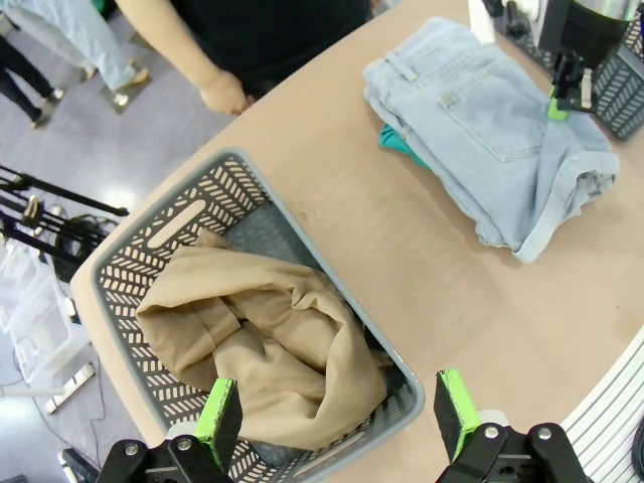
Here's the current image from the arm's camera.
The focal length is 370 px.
Q1. Depth reading at the spot at (27,355)?
A1. It's about 143.0 centimeters away.

Q2. Estimate how far the spot at (285,274) lies from the spot at (105,97) in the physical scene.
A2. roughly 214.0 centimeters

Q3. How far back from the lens is the spot at (576,356)?
A3. It's about 34.0 centimeters away.

